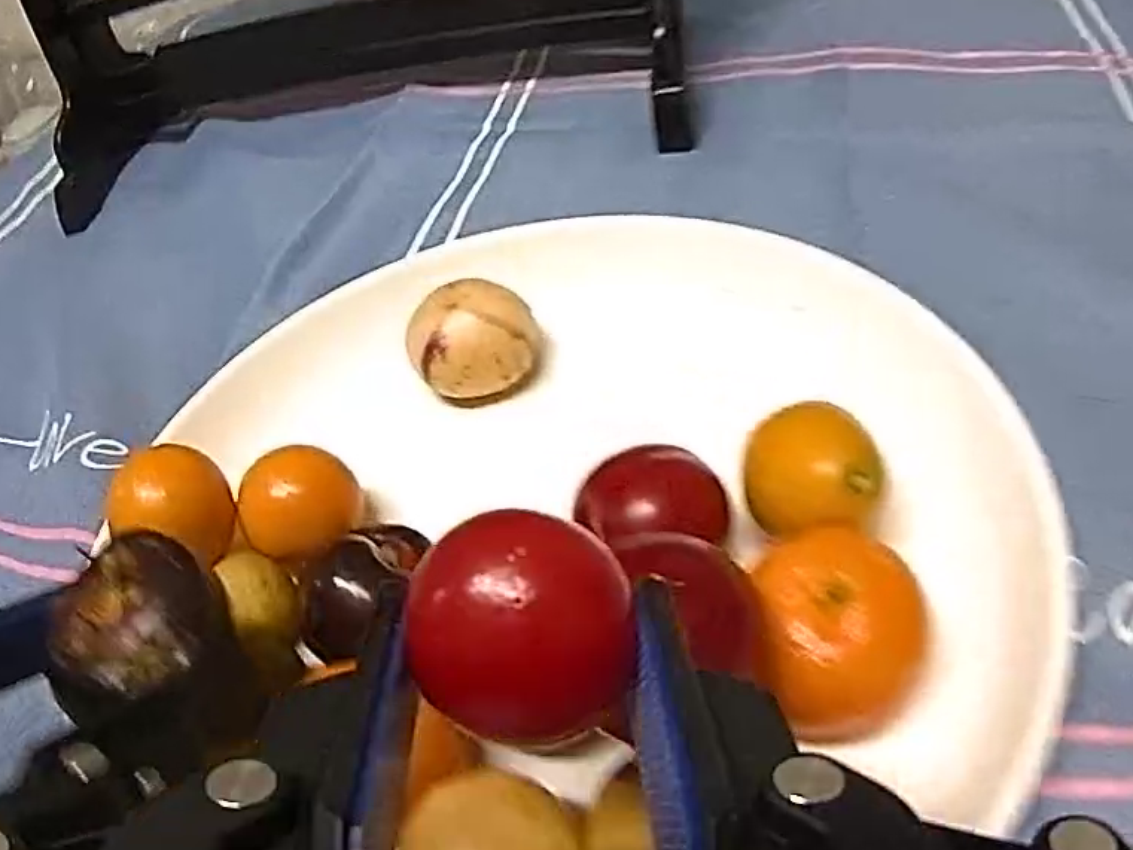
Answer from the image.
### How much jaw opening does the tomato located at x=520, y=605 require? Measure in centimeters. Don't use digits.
Three centimetres

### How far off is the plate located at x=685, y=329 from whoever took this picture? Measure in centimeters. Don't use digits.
Twenty-eight centimetres

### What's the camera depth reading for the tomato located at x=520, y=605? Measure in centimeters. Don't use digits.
Eleven centimetres

